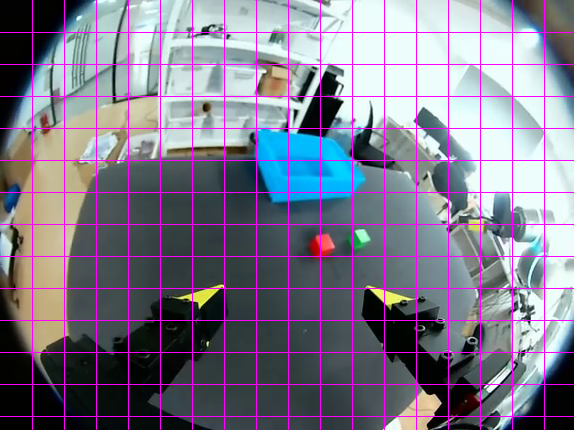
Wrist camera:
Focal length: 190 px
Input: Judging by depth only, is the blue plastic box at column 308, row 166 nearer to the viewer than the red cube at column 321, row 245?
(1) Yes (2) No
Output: (2)
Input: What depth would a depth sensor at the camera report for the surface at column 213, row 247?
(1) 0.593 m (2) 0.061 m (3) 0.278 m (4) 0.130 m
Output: (3)
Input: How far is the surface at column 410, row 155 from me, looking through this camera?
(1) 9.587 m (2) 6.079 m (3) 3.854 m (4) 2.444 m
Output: (4)
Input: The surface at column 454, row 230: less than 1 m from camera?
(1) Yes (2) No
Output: (2)
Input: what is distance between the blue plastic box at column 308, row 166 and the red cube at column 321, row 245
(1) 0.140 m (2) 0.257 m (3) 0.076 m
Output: (2)
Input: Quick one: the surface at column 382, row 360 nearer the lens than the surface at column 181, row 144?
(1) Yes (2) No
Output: (1)
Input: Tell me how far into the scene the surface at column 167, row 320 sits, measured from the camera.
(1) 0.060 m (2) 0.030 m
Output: (1)
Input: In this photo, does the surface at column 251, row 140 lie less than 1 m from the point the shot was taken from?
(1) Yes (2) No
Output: (2)
